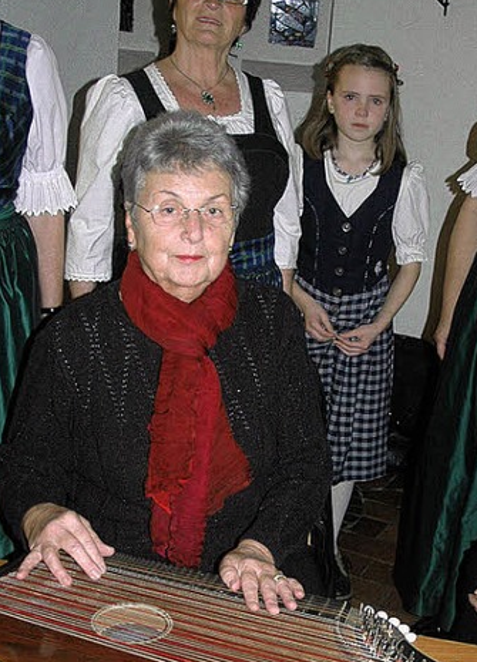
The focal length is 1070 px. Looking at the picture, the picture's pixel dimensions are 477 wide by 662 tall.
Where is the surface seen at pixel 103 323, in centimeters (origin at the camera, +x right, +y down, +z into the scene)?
(-22, -1, 175)

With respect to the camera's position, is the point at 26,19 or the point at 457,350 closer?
the point at 457,350

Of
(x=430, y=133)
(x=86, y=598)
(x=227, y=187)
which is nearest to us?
(x=86, y=598)

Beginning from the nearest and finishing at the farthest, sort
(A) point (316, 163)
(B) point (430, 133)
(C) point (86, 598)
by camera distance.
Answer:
(C) point (86, 598), (A) point (316, 163), (B) point (430, 133)

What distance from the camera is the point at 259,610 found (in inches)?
55.7

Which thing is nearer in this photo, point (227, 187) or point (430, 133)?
point (227, 187)

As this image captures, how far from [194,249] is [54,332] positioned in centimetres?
26

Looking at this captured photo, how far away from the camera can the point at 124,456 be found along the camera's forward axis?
1.72 metres

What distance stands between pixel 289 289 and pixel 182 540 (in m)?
1.11

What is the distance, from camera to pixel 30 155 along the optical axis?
2.29m

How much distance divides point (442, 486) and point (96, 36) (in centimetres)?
213

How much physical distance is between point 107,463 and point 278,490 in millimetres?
287

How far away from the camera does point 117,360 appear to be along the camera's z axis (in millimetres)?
1735

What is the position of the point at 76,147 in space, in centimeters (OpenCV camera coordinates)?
(-55, -62, 380)

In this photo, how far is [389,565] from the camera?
3.08 meters

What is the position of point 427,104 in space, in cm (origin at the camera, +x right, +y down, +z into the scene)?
(75, -89, 432)

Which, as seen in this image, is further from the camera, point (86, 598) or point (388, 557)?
point (388, 557)

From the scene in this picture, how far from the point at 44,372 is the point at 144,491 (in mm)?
247

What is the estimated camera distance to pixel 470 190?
2.63 meters

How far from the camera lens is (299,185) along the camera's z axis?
2.60 m

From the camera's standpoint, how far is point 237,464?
1.77m

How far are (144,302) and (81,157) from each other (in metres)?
0.74

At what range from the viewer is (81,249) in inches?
93.7
